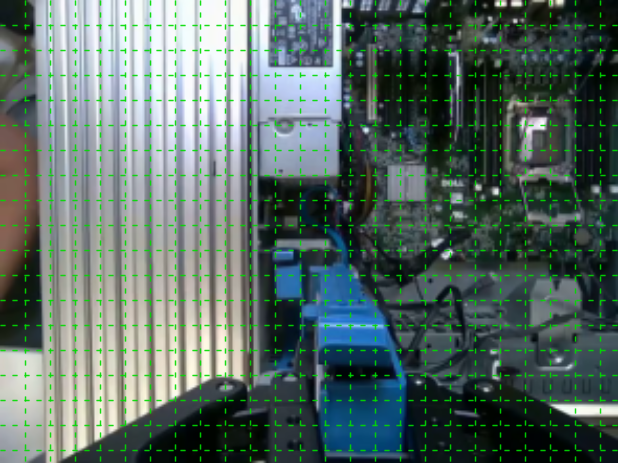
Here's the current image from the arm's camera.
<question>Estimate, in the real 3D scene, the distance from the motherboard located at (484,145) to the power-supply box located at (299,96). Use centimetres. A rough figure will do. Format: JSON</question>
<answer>{"result_cm": 23}</answer>
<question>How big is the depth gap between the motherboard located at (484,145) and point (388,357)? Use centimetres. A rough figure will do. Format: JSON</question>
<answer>{"result_cm": 31}</answer>
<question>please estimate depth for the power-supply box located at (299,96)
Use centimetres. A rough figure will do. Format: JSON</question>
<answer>{"result_cm": 30}</answer>
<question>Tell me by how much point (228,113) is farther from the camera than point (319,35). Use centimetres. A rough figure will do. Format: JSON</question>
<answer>{"result_cm": 17}</answer>
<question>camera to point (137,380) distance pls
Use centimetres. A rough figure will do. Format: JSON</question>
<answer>{"result_cm": 48}</answer>
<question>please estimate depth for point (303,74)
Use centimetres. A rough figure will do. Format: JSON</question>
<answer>{"result_cm": 30}</answer>
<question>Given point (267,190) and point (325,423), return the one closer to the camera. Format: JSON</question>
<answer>{"result": "point (325,423)"}</answer>
